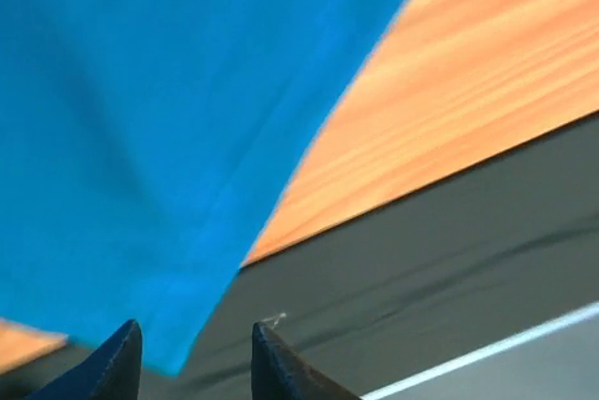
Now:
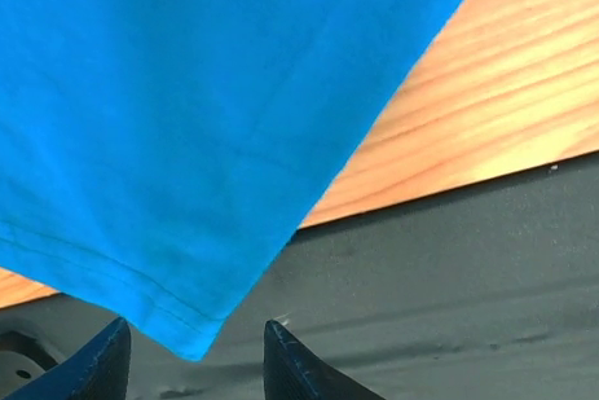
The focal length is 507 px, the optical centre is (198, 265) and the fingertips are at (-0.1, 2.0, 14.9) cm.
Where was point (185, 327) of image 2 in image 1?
[167, 348]
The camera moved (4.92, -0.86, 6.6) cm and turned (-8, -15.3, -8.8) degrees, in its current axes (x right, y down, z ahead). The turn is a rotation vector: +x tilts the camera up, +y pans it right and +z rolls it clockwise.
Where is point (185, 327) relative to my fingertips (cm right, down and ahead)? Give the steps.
Same point in image 1: (167, 348)
Lens distortion: small
With the camera's turn undone = (167, 348) rotated by (8, 15.3, 8.8) degrees = (296, 282)
Shift in x = 296 - 185 = 111 px
Pixels from centre = 296 - 198 = 98 px
Depth = (focal length · move right - pixels from centre · move ahead) / shift = (507 · 4.92 - 98 · 6.6) / 111 = (2494.44 - 646.8) / 111 = 1847.64 / 111 = 16.6 cm
Right of the camera = (x - centre x) · depth / focal length = (185 - 198) · 16.6 / 507 = -0.4 cm
Down from the camera = (y - centre y) · depth / focal length = (327 - 265) · 16.6 / 507 = 2.0 cm
From the fingertips = (right, down, depth) - fingertips = (-0.4, 2.0, 16.6) - (-0.1, 2.0, 14.9) = (-0.3, 0.0, 1.7) cm
Between the fingers? maybe
